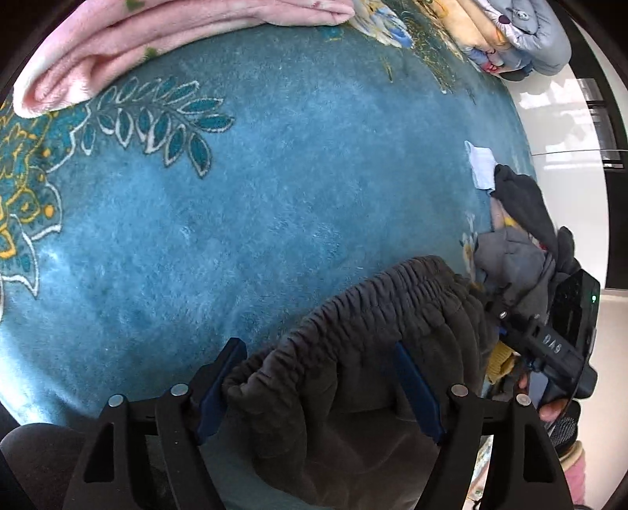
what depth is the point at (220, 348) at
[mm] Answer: Somewhere near 124 millimetres.
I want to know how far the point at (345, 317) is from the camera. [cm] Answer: The depth is 13.0 centimetres.
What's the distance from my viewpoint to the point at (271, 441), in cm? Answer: Maybe 9.7 centimetres.
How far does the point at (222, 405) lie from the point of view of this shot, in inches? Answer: It's about 3.2 inches away.
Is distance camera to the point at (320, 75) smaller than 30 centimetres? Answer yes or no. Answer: yes
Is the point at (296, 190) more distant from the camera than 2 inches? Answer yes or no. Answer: yes
